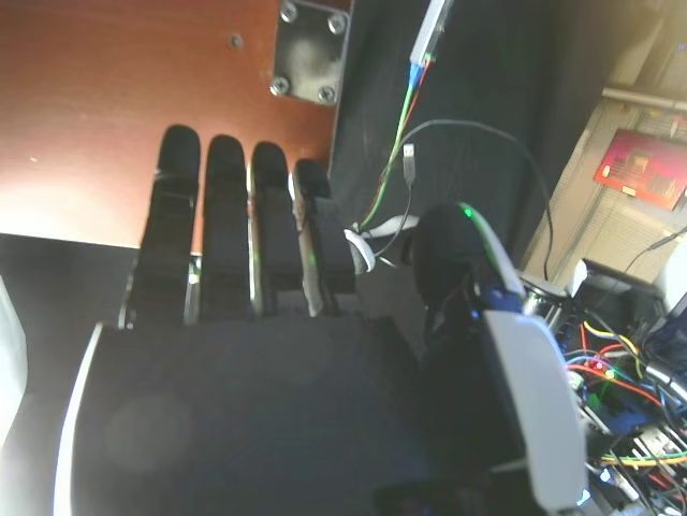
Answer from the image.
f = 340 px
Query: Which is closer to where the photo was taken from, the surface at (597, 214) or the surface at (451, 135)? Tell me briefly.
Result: The surface at (451, 135) is closest.
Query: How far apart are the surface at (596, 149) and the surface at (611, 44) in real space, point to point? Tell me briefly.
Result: About 1719 mm apart.
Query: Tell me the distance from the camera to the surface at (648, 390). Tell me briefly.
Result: Roughly 304 mm.
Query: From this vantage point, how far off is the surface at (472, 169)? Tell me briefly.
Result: The surface at (472, 169) sits about 1031 mm away.
